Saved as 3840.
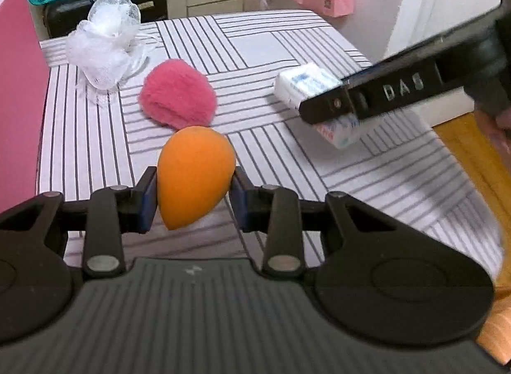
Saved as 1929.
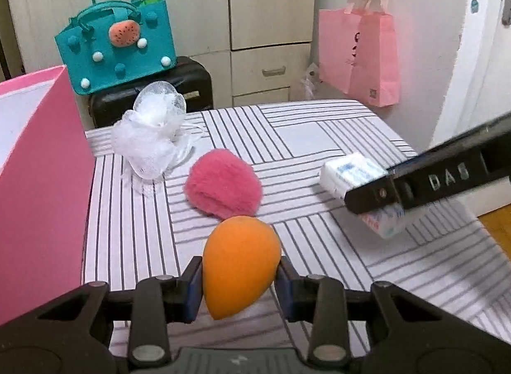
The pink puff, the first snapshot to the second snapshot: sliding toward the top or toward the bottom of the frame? toward the bottom
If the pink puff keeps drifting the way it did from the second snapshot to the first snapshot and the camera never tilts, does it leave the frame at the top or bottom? top
